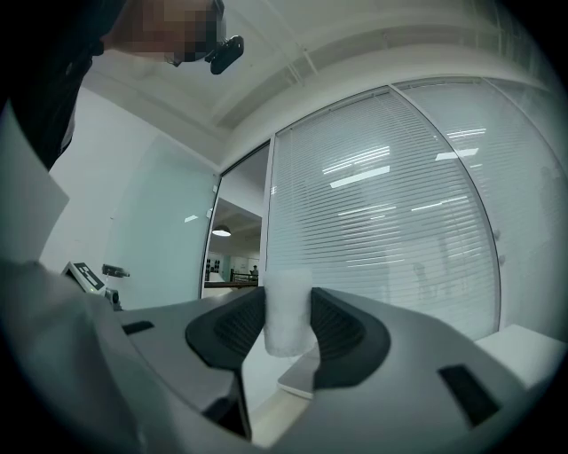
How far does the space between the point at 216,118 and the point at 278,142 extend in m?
1.626

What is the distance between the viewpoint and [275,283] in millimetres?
94

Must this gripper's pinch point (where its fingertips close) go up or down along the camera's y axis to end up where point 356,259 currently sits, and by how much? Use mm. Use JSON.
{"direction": "down", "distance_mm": 84}

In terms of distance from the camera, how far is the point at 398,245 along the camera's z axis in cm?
39.6

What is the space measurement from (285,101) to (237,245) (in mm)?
3841

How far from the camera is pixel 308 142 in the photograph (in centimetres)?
82.8

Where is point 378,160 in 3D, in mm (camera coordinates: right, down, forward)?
(431, -300, 520)

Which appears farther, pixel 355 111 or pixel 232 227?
pixel 232 227

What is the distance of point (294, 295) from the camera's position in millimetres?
92

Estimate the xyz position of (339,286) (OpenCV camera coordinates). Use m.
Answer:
(0.207, 0.247, 0.475)

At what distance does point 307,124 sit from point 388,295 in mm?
1174

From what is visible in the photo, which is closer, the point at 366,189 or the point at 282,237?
the point at 366,189

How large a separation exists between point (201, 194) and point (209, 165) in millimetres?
414

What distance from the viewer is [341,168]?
0.629 meters

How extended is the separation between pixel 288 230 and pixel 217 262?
383.3 centimetres

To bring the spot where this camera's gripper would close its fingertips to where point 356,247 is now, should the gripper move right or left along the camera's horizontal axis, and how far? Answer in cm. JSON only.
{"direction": "right", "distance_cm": 28.0}

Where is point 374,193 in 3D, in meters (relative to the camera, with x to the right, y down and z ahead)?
(0.369, -0.128, 0.499)

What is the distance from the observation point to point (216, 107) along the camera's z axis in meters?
1.568

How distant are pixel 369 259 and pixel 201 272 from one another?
1451mm

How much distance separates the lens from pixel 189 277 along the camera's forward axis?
1.079m

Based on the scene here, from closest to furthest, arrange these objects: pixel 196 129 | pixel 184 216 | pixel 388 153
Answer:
1. pixel 388 153
2. pixel 184 216
3. pixel 196 129

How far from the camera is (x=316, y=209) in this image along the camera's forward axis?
0.644m

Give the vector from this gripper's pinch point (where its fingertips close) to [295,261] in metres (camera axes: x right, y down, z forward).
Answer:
(0.052, 0.126, 0.518)

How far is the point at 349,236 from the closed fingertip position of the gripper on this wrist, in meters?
0.485

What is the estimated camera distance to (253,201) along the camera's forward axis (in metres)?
2.359

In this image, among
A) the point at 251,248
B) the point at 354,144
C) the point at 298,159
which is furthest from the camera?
the point at 251,248

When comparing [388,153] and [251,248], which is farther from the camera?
[251,248]
